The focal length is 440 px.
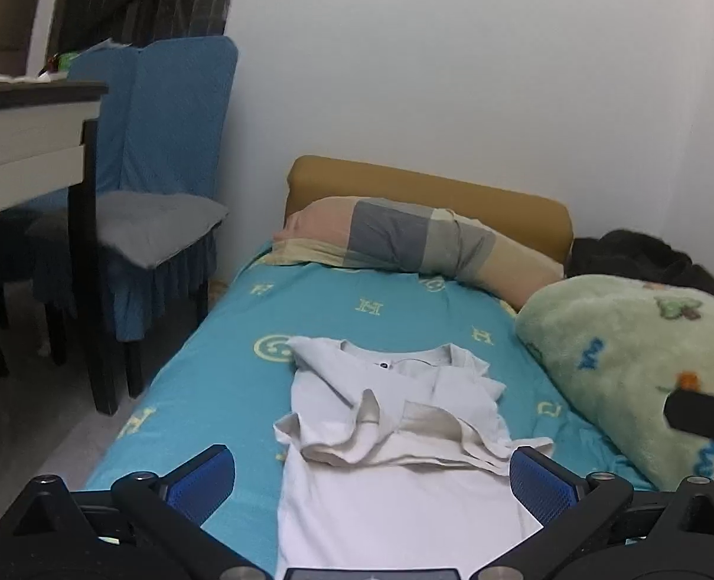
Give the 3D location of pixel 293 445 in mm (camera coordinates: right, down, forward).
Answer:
(-61, 145, 394)

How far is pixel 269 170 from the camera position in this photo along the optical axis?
134.5 centimetres

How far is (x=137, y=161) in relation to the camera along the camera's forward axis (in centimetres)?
121.6

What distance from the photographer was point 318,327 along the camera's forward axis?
64.6 cm

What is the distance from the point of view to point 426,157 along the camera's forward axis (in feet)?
4.132

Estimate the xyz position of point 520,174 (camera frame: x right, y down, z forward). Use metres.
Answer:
(0.484, -0.358, 1.227)

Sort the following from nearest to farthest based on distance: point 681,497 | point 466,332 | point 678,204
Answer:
point 681,497 < point 466,332 < point 678,204

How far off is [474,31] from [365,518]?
128.1 centimetres

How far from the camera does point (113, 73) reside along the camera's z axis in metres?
1.187

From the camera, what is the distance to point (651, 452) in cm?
42.6

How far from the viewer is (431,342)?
26.10 inches

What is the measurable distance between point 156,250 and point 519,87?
107.5 cm

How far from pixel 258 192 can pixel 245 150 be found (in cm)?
14.6

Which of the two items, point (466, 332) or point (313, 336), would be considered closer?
point (313, 336)

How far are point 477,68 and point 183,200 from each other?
0.906 meters

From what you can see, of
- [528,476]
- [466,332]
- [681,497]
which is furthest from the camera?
[466,332]

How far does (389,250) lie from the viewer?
92.9cm

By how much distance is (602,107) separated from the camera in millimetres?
1102

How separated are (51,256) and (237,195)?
642mm

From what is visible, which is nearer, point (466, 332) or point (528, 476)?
point (528, 476)

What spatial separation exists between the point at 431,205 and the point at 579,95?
1.928 feet

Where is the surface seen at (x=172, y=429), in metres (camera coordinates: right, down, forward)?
(-0.192, 0.139, 0.408)
